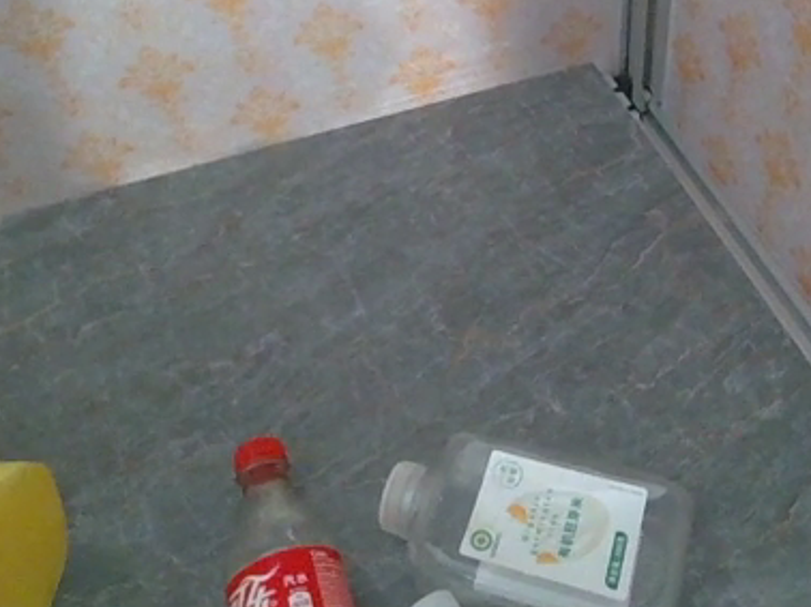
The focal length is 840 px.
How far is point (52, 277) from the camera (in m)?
0.66
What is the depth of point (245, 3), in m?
0.66
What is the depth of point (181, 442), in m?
0.54
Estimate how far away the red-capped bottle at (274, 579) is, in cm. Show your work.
Actual size ≈ 5.7 cm
Endpoints: (228, 587), (343, 569)
Size in the image = √((343 − 228)² + (587 − 569)²) = 116 px
Depth = focal length × actual size ÷ size in the image = 840 × 5.7 ÷ 116 = 41.3 cm
